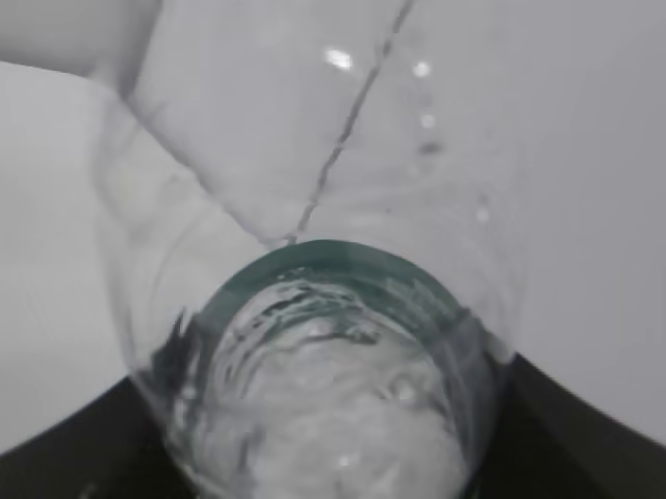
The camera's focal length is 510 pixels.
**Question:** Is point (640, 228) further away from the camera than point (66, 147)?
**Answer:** no

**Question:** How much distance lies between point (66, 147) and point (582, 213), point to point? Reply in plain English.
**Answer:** I get 47.4 centimeters.

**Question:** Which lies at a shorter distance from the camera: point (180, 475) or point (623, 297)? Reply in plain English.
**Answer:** The closer one is point (180, 475).

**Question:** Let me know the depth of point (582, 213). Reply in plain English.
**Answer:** 33.2 centimeters from the camera.

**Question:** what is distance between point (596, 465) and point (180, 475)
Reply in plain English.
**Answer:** It's about 6.6 centimeters.

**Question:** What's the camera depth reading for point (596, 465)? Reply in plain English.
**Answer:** Point (596, 465) sits about 6.2 centimeters away.

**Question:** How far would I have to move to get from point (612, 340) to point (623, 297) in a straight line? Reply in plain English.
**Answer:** I get 2.8 centimeters.

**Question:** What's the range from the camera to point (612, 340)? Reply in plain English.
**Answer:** 32.8 centimeters or so.

